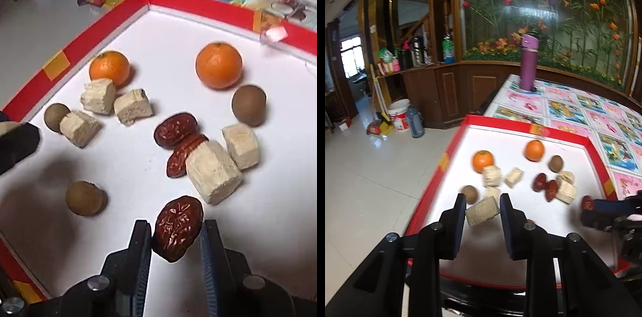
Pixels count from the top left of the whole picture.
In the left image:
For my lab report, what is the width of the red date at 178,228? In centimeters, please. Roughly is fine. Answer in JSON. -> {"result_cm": 2}
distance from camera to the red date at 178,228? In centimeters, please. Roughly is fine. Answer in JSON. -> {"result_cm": 11}
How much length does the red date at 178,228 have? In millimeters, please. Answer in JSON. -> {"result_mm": 29}
